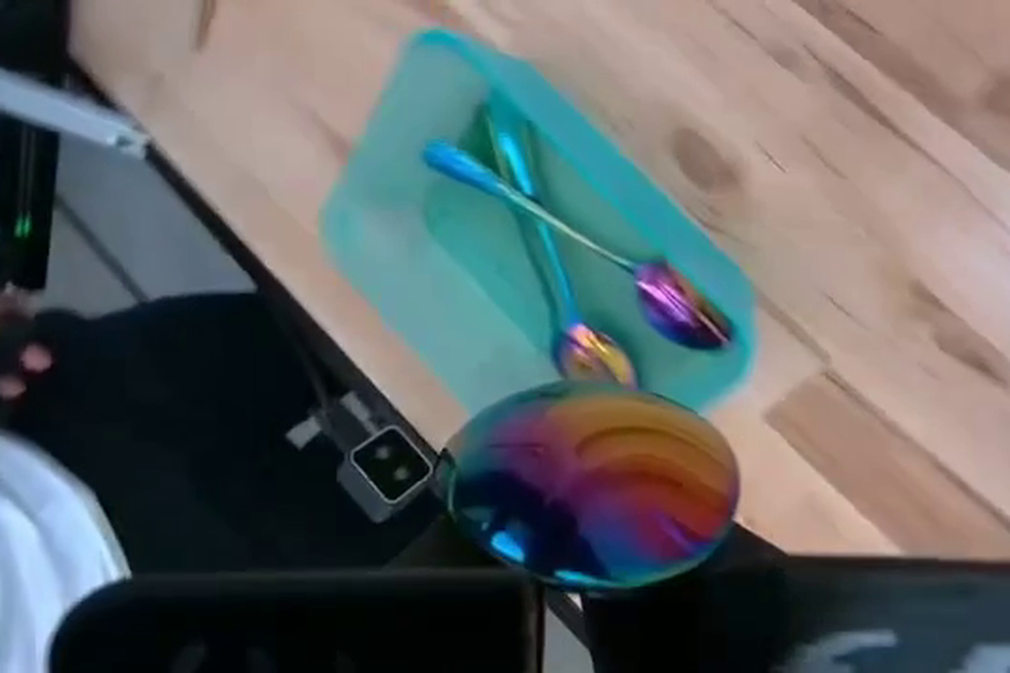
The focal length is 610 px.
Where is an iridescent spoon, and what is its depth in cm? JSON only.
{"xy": [685, 318], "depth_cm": 28.6}
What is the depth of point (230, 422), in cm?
40.9
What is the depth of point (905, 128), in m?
0.22
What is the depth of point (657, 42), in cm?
25.6
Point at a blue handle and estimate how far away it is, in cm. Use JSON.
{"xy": [446, 158], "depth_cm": 31.3}
